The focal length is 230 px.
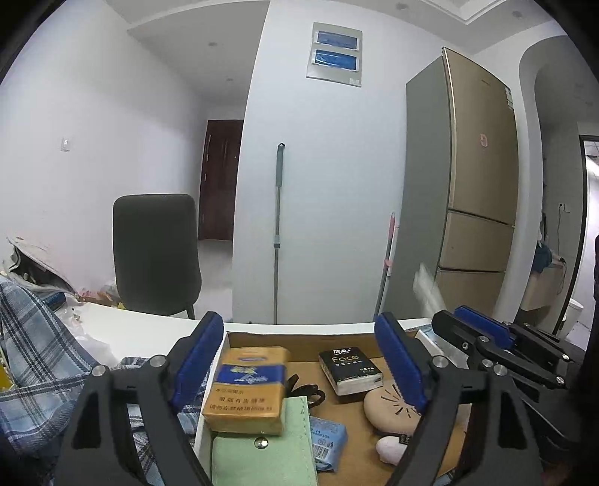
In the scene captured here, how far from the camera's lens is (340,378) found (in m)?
0.187

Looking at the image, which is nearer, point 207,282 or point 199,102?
point 207,282

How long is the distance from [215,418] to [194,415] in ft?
0.194

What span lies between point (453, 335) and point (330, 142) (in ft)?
4.084

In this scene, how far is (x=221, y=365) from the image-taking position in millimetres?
175

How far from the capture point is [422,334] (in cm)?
24.8

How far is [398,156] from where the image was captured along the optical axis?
1.194 metres

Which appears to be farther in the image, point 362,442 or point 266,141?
point 266,141

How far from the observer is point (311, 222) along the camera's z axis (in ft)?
4.170

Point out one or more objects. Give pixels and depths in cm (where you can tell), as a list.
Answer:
- green pouch (262, 460)
- cardboard box (300, 338): 23.9 cm
- grey chair (155, 254): 77.7 cm
- black tissue pack (350, 370): 19.8 cm
- blue packet (328, 441): 12.5 cm

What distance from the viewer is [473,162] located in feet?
2.373

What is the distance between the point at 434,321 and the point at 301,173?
1169 mm

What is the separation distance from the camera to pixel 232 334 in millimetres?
227

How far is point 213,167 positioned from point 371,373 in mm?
4057

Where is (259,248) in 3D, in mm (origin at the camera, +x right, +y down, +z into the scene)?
(-224, -22, 1292)

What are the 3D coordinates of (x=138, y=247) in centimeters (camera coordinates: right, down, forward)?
(-61.7, -1.8, 72.7)

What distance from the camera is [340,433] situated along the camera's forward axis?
0.441 ft

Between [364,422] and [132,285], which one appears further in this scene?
[132,285]
